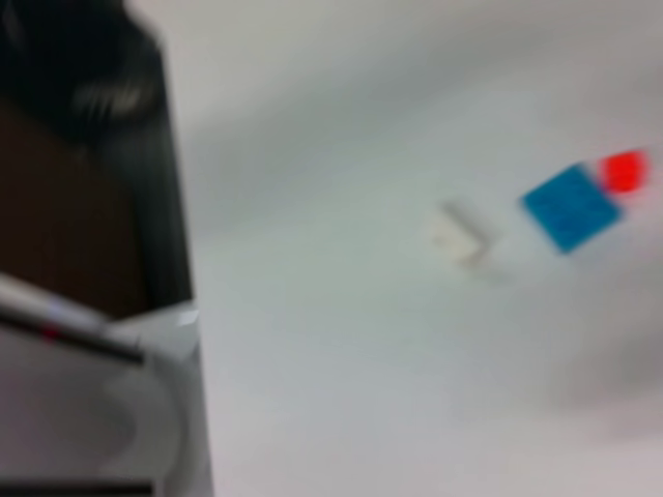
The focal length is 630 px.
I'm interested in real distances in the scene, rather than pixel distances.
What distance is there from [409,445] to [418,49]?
21.4 cm

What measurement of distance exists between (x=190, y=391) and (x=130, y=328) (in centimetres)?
19.4

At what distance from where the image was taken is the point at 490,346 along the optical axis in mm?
285

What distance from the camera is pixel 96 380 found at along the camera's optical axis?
70.2 cm

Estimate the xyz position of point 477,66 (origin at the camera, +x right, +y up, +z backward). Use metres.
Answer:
(0.074, 0.099, -0.338)

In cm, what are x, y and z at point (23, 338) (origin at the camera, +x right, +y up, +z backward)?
(-31.8, -8.8, -64.0)

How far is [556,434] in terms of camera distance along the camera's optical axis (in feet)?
0.87

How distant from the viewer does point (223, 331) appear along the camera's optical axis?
0.33 metres

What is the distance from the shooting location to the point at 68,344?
671mm

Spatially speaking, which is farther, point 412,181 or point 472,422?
point 412,181

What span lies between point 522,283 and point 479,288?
0.02 metres

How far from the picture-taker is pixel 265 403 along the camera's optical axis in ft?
1.02

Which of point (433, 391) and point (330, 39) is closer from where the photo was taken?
point (433, 391)

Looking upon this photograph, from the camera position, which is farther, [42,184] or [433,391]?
[42,184]

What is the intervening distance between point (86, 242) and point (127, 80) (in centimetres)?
50.3

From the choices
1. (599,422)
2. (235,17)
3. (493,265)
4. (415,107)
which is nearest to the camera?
(599,422)

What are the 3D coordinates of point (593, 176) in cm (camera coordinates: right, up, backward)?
(11.9, 3.5, -29.7)

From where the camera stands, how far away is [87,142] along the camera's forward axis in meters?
1.50

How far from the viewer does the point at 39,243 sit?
1.05m

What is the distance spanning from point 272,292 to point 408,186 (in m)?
0.09

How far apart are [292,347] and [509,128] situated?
0.16 meters

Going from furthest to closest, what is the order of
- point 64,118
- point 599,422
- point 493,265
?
point 64,118, point 493,265, point 599,422

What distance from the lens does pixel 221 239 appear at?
35.2 centimetres
